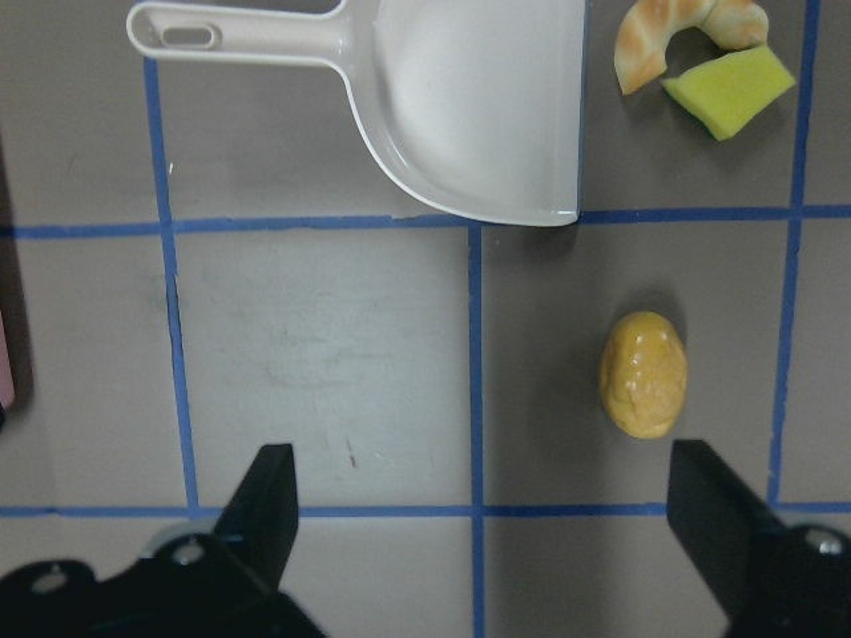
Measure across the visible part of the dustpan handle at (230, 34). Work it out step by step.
Physical size: about 13.3 cm
Edges: (129, 35), (349, 33)
Size in pixels = sqrt((349 - 129)^2 + (35 - 33)^2) = 220 px
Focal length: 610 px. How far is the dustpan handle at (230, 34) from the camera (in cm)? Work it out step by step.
Depth = focal length * physical size / size in pixels = 610 * 13.3 / 220 = 36.9 cm
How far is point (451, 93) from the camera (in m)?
0.441
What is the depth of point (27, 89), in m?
0.475
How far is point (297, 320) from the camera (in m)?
0.493
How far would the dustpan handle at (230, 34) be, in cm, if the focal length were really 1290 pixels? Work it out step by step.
Depth = focal length * physical size / size in pixels = 1290 * 13.3 / 220 = 78.0 cm
